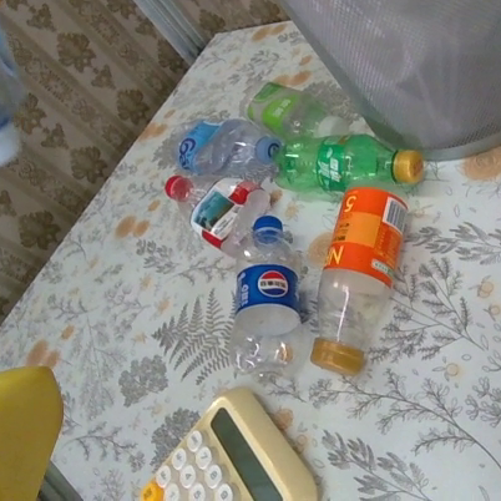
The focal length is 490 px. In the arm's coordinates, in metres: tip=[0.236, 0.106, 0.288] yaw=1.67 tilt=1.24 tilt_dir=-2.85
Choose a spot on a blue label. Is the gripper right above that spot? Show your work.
Blue label: at (263, 283)
Spot straight below the gripper: below the picture
Offset right in the picture ≈ -0.155 m
Offset up in the picture ≈ 0.201 m
Picture right, in the arm's axes = (cos(yaw), sin(yaw)) = (cos(1.67), sin(1.67)) = (-0.099, 0.995)
Picture up, in the arm's axes = (-sin(yaw), cos(yaw)) = (-0.995, -0.099)
Move = offset right × picture right + offset up × picture up = -0.155 × (-0.099, 0.995) + 0.201 × (-0.995, -0.099) = (-0.185, -0.174) m
Target = tip + move = (0.236, 0.106) + (-0.185, -0.174) = (0.051, -0.068) m
Distance to move = √((-0.185)² + (-0.174)²) = 0.254 m
Lined up (within 0.02 m)? 0.254 ≥ 0.02, so no
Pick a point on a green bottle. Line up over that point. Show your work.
Green bottle: at (335, 163)
Spot straight below the gripper: below the picture
Offset right in the picture ≈ -0.076 m
Offset up in the picture ≈ 0.308 m
Picture right, in the arm's axes = (cos(yaw), sin(yaw)) = (cos(1.67), sin(1.67)) = (-0.099, 0.995)
Picture up, in the arm's axes = (-sin(yaw), cos(yaw)) = (-0.995, -0.099)
Move = offset right × picture right + offset up × picture up = -0.076 × (-0.099, 0.995) + 0.308 × (-0.995, -0.099) = (-0.299, -0.106) m
Target = tip + move = (0.236, 0.106) + (-0.299, -0.106) = (-0.063, 0.000) m
Distance to move = √((-0.299)² + (-0.106)²) = 0.317 m
Lined up already (within 0.02 m)? 0.317 ≥ 0.02, so no
